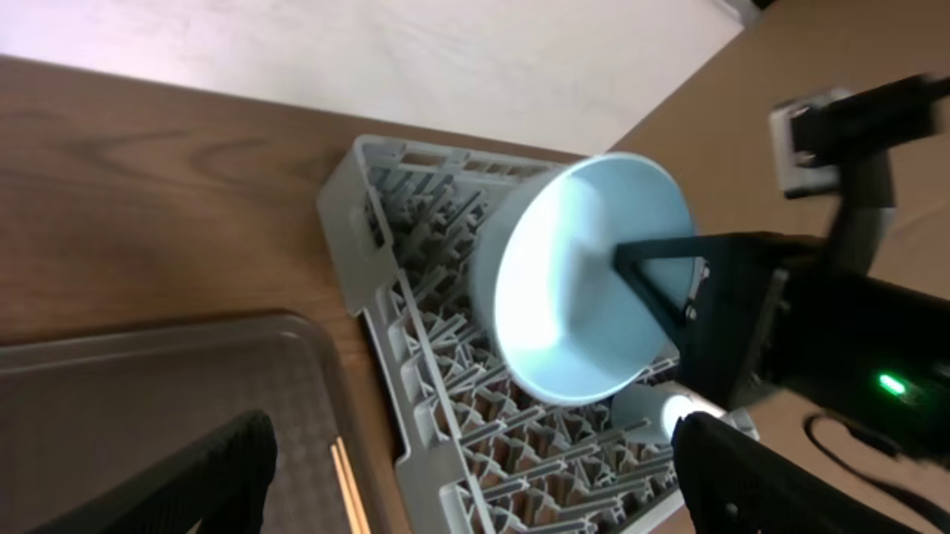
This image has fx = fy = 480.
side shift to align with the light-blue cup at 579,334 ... Right: 5.6 cm.
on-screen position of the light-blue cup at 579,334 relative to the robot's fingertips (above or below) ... Above.
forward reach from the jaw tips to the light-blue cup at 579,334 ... 15.4 cm.
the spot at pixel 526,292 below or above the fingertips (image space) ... Above.
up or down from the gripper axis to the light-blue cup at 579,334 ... Down.
